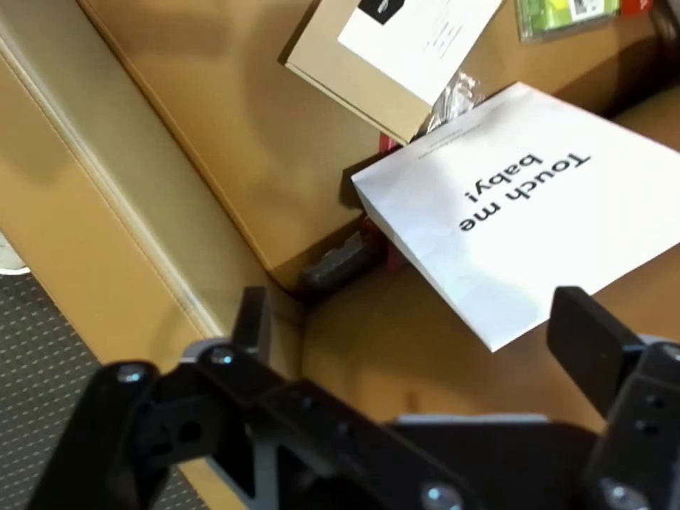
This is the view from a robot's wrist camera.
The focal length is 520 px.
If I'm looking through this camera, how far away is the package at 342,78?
Its depth is about 56.8 centimetres.
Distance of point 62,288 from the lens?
Depth: 36.3 centimetres.
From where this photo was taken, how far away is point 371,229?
Close to 64.9 centimetres.
